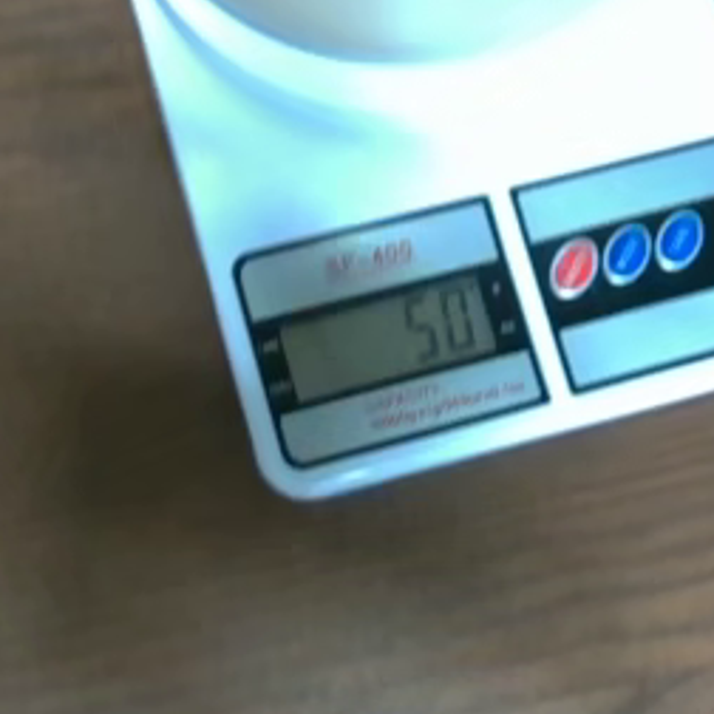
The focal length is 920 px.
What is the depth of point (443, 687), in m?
0.225
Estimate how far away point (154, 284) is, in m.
0.247
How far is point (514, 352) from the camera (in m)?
0.227
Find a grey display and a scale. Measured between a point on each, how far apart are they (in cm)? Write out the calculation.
Grey display: at (415, 332), depth ≈ 22.7 cm
Scale: at (502, 233), depth ≈ 23.1 cm
Gap across the image ≈ 3.4 cm
Depth gap = 23.1 − 22.7 = 0.4 cm
Straight-line distance = √(gap across the image² + depth gap²) = √(3.4² + 0.4²) = 3.4 cm
